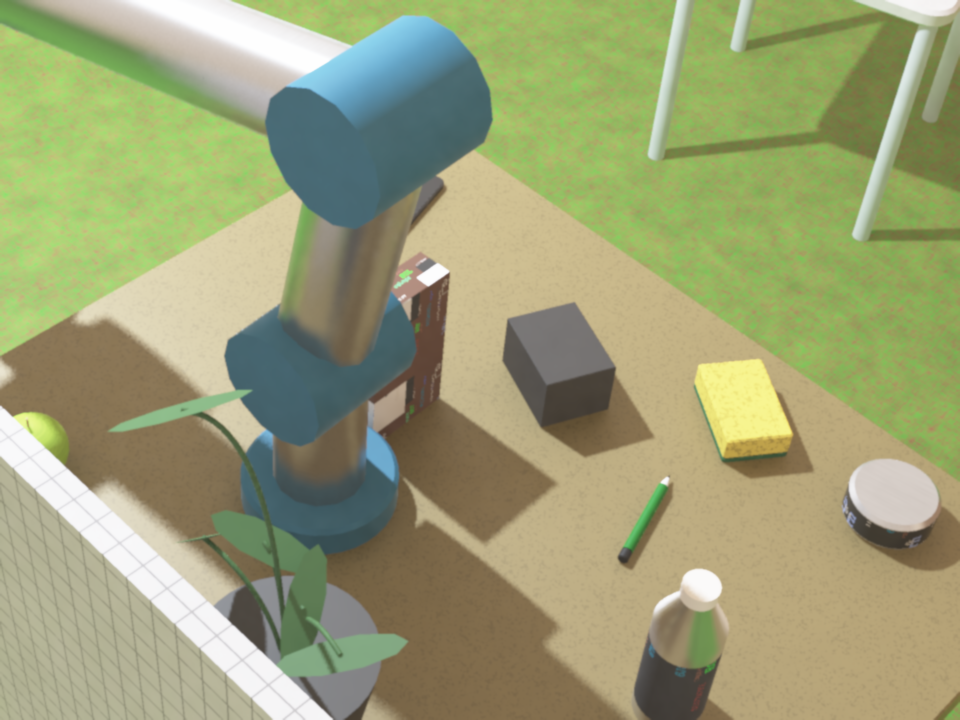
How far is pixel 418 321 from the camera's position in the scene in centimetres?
149.9

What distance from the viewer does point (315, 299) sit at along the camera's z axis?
127.2cm

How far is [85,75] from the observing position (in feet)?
9.701

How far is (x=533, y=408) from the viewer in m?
1.604

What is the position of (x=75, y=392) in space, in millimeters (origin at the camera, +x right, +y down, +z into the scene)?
(-383, 31, 1586)

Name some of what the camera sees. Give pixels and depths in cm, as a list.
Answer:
- bottle (681, 651): 129.2 cm
- pen (643, 521): 151.7 cm

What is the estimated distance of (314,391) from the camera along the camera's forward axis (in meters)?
1.320

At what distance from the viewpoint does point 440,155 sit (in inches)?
45.17

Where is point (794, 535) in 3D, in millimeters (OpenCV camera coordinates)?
(288, 161, 1532)

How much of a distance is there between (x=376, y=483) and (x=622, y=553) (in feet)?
0.747

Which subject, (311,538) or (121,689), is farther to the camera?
(311,538)

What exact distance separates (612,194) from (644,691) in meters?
1.587

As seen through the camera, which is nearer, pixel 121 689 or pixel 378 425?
pixel 121 689

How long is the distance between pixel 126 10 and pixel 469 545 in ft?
1.818

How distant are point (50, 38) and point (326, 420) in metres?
0.372

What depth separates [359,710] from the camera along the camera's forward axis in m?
1.238

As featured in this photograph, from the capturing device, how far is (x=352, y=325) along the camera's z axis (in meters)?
1.293
